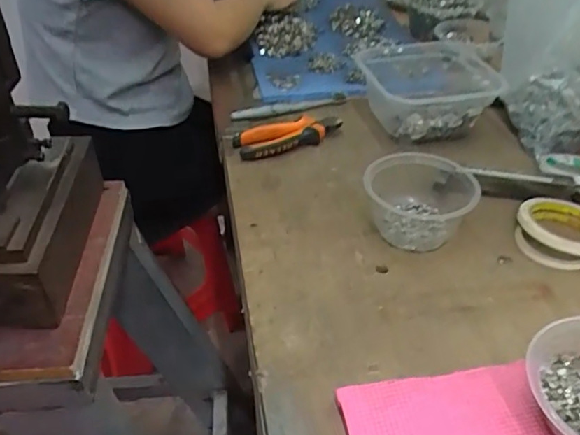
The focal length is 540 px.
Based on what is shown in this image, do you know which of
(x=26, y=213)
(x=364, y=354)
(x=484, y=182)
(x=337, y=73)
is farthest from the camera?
(x=337, y=73)

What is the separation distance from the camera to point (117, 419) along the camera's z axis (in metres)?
0.558

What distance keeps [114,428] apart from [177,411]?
0.593 meters

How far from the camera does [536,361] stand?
396mm

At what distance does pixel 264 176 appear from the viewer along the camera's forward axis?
665 millimetres

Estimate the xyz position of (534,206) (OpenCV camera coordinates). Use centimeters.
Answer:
(27.3, -1.2, 59.9)

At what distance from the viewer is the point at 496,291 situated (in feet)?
1.668

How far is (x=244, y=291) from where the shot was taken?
520 millimetres

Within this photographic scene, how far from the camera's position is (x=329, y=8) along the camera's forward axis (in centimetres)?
113.2

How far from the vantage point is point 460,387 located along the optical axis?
0.421 metres

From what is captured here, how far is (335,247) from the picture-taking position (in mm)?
557

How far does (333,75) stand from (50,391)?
1.941 ft

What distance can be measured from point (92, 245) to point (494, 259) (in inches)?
16.97

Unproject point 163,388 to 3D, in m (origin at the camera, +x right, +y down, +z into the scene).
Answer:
(-0.251, 0.340, 1.067)

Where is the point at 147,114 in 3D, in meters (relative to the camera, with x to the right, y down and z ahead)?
(-0.244, -0.176, 0.917)

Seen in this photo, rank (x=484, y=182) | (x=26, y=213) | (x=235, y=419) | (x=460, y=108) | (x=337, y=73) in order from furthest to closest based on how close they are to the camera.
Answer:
1. (x=235, y=419)
2. (x=337, y=73)
3. (x=460, y=108)
4. (x=484, y=182)
5. (x=26, y=213)

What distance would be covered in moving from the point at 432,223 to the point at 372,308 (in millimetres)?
135

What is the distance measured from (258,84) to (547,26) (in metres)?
0.402

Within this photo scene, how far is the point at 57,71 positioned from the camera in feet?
2.774

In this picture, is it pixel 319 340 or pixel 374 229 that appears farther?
pixel 374 229

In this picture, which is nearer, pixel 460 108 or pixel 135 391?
pixel 460 108

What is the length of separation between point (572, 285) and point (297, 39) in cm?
64.0

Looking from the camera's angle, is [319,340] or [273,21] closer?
[319,340]
